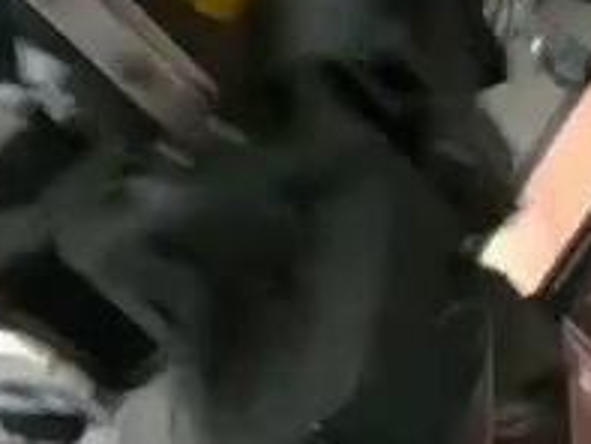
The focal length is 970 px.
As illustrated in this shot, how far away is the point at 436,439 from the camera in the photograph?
0.229 feet

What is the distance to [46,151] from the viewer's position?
0.206 metres

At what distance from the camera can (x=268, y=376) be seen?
15.5 cm

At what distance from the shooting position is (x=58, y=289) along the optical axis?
0.211 m

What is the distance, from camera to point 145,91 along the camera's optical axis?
6.35 inches

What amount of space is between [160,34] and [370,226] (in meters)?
0.044

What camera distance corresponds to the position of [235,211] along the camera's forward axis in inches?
6.29

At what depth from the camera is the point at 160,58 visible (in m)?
0.159

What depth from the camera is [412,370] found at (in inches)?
3.28

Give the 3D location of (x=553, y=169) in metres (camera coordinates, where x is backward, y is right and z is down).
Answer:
(-0.615, 0.168, -0.034)

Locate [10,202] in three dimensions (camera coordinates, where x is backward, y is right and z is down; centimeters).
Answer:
(-20.9, -5.4, -0.4)

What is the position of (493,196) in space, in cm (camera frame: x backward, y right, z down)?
(-18.2, 3.8, -0.5)

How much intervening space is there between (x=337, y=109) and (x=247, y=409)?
0.051 m

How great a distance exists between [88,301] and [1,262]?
18 mm

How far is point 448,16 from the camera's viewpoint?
198mm

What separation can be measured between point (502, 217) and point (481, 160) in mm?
13
